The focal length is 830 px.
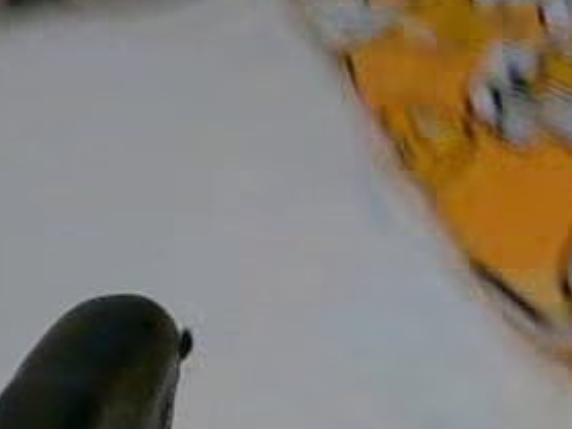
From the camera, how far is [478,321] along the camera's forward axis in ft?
1.184

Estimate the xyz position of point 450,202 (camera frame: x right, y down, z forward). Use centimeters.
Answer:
(8.8, -0.6, 44.2)

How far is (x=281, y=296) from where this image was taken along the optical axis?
1.336ft

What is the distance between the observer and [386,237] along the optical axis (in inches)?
17.25

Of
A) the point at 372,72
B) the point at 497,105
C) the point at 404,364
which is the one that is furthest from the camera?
the point at 372,72

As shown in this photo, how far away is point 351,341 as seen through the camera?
36.6 centimetres

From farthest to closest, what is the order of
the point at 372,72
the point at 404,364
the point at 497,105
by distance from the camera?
the point at 372,72 > the point at 497,105 > the point at 404,364

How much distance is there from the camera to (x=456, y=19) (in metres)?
0.693

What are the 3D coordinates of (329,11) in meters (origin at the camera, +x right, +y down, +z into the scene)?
(0.042, -0.189, 0.794)

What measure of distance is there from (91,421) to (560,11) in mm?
675

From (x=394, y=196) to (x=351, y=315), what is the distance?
0.363 ft

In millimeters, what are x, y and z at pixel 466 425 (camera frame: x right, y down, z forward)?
(69, 81, 308)

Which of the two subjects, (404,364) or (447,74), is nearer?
(404,364)

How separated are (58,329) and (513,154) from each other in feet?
1.309

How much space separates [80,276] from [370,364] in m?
0.183

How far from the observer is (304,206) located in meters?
0.484

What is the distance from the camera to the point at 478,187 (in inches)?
17.44

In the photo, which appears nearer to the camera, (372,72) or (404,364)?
(404,364)

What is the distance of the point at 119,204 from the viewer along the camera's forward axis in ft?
1.732

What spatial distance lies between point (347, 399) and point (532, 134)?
220 millimetres

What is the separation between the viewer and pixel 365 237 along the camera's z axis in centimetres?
44.2

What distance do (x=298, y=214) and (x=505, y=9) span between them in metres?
0.337
